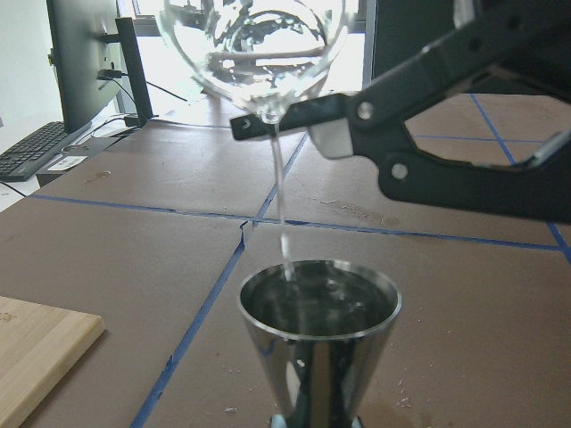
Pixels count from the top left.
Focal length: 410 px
**depth from camera for point (425, 349)
Answer in centimeters. Round it.**
about 38 cm

**Depth reading at point (254, 160)? Answer in centimeters. Round it.**
about 80 cm

**Judging from the image, how far is point (502, 69) from point (274, 136)? Answer in centimeters. Round it.**
about 7 cm

**Depth of point (274, 136) from the viewer? Answer in centimeters. Round it.**
about 14 cm

**What distance separates point (257, 100) from the camera? Answer in centimeters. Round it.**
about 12 cm

**What distance separates point (425, 253) from the camera? Answer in centimeters. Round it.**
about 51 cm

**What's the camera depth reading for point (502, 69)? Answer in centimeters. Round it.**
about 11 cm

